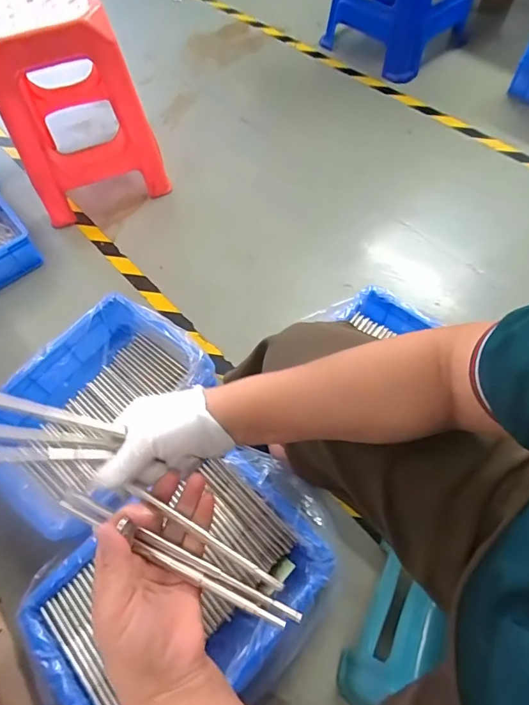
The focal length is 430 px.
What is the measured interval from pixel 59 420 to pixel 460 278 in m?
1.062

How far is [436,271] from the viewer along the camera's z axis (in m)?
1.129

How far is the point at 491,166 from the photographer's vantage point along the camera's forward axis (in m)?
1.264

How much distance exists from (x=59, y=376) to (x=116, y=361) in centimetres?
12.2

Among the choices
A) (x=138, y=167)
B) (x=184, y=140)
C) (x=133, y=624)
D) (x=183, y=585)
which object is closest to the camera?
(x=133, y=624)

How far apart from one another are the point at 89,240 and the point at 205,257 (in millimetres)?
343

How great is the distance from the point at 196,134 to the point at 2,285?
0.814 metres

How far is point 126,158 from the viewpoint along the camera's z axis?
1.166 meters

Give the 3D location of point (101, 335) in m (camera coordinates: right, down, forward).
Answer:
(-0.364, -0.039, 0.947)

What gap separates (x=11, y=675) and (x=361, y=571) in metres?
0.599

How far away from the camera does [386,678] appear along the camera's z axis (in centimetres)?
55.5

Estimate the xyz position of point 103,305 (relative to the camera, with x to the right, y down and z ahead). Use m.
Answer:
(-0.356, -0.104, 0.933)

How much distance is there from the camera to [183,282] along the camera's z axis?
1369 millimetres

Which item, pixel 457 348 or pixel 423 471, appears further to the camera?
pixel 423 471

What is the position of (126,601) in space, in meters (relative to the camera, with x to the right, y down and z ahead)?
(-0.094, 0.168, 0.297)

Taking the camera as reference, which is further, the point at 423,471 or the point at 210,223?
the point at 210,223

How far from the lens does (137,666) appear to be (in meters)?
0.290

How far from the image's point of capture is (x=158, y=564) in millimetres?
346

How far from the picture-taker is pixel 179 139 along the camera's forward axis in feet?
4.722

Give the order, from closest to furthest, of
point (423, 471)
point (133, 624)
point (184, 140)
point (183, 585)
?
point (133, 624) < point (183, 585) < point (423, 471) < point (184, 140)

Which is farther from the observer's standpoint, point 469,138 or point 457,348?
point 469,138

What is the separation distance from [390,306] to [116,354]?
24.27 inches

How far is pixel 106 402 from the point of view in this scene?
91.5cm
